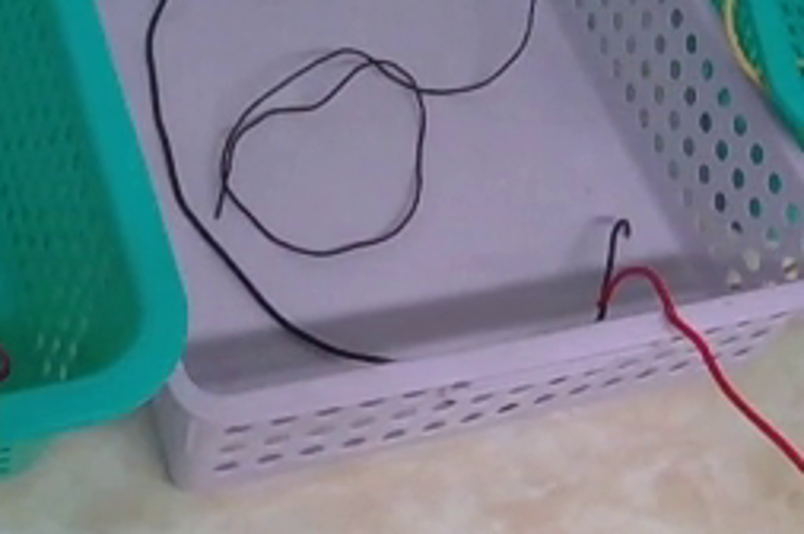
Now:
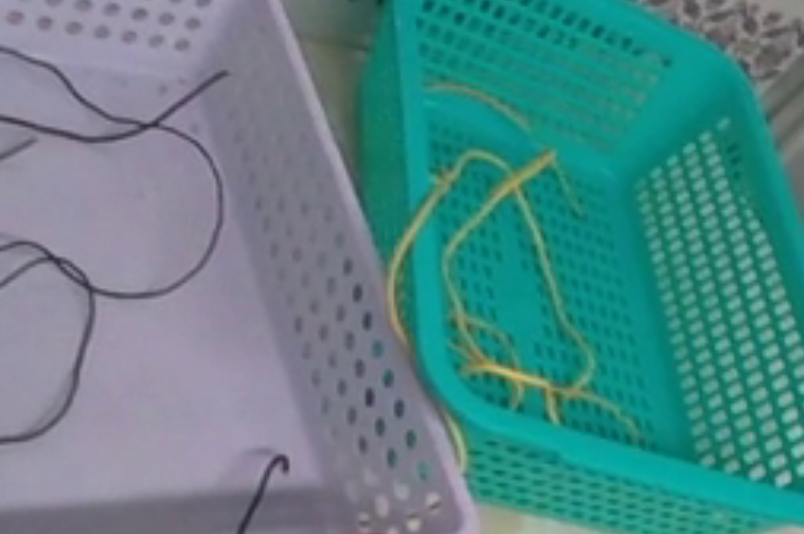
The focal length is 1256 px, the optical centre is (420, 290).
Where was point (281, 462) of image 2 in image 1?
[623, 228]
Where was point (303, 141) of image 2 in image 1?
out of view
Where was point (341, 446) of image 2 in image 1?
[697, 207]
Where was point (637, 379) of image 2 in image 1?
out of view
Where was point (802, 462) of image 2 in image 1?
out of view
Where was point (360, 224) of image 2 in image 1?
out of view
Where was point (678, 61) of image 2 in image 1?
out of view
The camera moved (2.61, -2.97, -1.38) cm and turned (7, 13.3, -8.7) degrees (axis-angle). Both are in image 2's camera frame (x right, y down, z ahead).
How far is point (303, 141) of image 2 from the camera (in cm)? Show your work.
Same point in image 1: out of view, so can't triangulate
Depth by eye ≈ 58.9 cm
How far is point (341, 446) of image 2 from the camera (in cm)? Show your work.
Same point in image 1: (697, 207)
Lens distortion: small
With the camera's turn undone = (697, 207) rotated by (-7, -13.3, 8.7) degrees = (399, 381)
Disparity in y = 381 - 446 = -65 px
Pixels from centre = 381 - 290 = 91 px
Depth = (focal length · move down - pixels from centre · move ahead) / disparity = (1256 · (-2.97) - 91 · (-1.38)) / (-65) = (-3730.32 - (-125.58)) / (-65) = -3604.74 / (-65) = 55.5 cm
